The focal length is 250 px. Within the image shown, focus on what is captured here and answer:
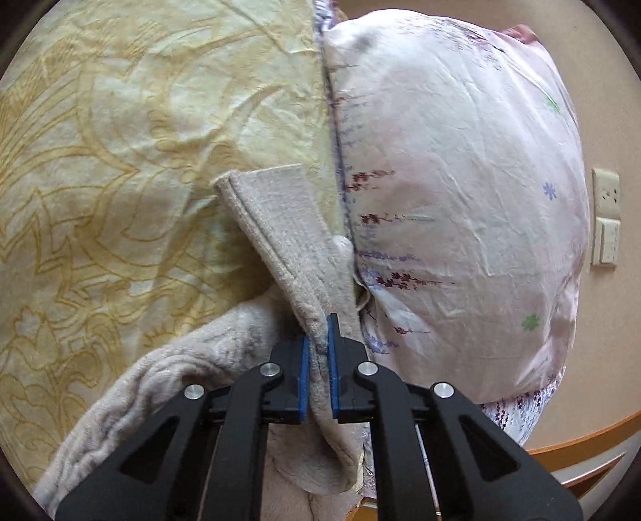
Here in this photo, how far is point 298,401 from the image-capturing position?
0.066 meters

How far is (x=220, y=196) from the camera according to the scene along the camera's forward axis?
8.2 centimetres

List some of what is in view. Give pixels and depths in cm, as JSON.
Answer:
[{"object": "sleeve", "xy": [284, 230], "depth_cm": 10.0}, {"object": "bedspread", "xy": [120, 160], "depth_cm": 5.4}]

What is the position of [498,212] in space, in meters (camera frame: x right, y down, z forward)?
(0.136, -0.037, 0.148)

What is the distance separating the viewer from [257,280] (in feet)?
0.374

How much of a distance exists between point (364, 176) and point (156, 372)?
18.4cm

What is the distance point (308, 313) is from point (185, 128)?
90 mm

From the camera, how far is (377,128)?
0.165 m

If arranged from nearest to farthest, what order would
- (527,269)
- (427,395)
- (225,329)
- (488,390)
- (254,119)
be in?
1. (427,395)
2. (225,329)
3. (254,119)
4. (527,269)
5. (488,390)

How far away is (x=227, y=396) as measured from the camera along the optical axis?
7.0cm

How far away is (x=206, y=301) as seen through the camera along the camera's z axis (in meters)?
0.093

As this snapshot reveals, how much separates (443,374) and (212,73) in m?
0.308

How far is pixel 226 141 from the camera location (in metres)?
0.098

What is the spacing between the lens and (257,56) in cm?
10.8

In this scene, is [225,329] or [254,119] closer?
[225,329]

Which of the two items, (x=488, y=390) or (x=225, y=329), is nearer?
(x=225, y=329)

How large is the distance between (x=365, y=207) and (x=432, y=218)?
0.056 metres

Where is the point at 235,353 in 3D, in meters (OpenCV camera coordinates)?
(-0.032, 0.036, 0.087)
